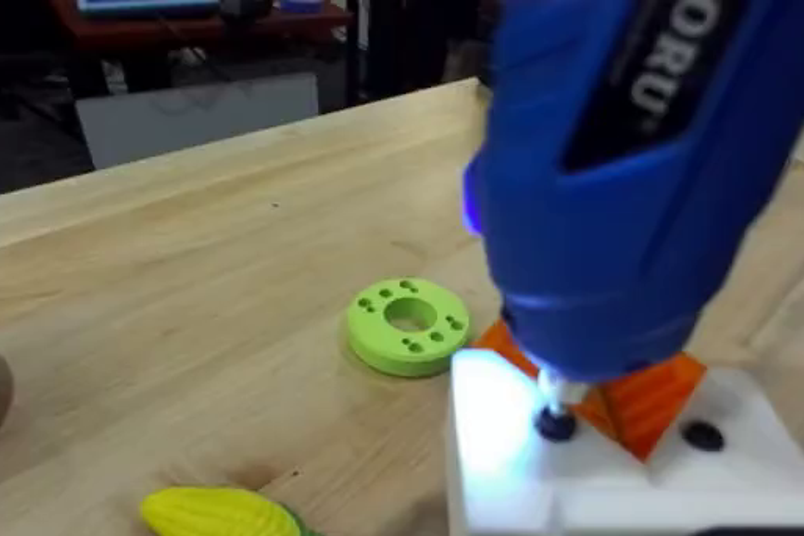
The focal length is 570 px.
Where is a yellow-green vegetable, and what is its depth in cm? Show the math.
Location: (220, 525)
Opposite edges: (149, 525), (303, 525)
Apparent span = 303 - 149 = 154 px
Real span: about 7.4 cm
Depth = focal length * real span / apparent span = 570 * 7.4 / 154 = 27.4 cm
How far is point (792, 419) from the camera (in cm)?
39.3
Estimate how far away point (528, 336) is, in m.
0.12
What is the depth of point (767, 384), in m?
0.42
